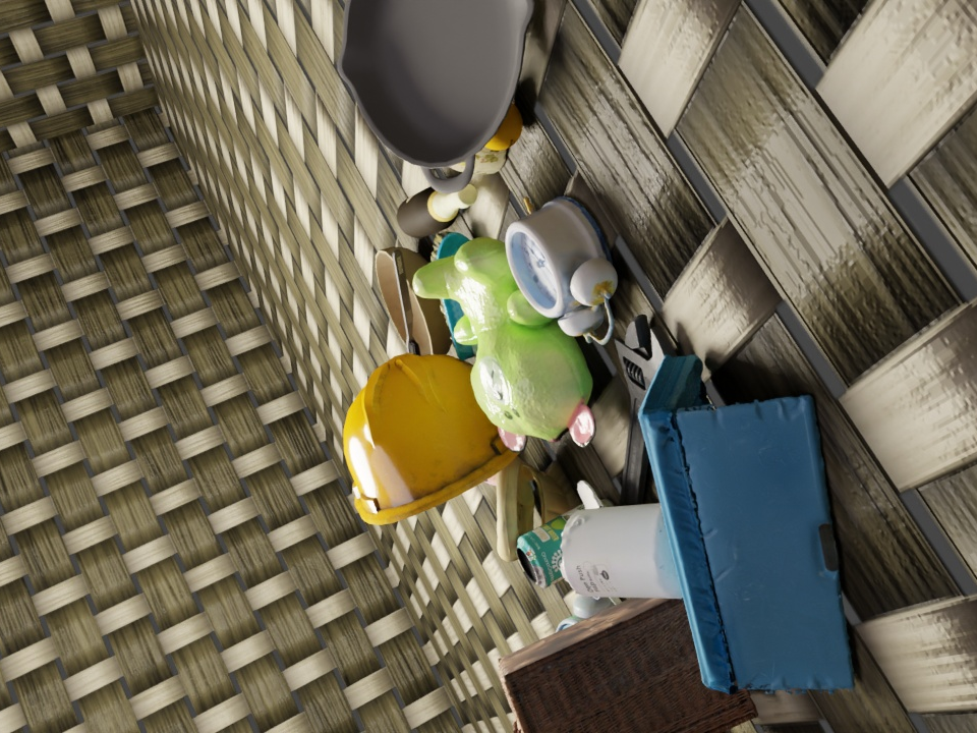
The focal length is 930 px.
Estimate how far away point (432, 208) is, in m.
0.915
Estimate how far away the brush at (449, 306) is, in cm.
95.4
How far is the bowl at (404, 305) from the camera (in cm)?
113.6
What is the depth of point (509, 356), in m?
0.776
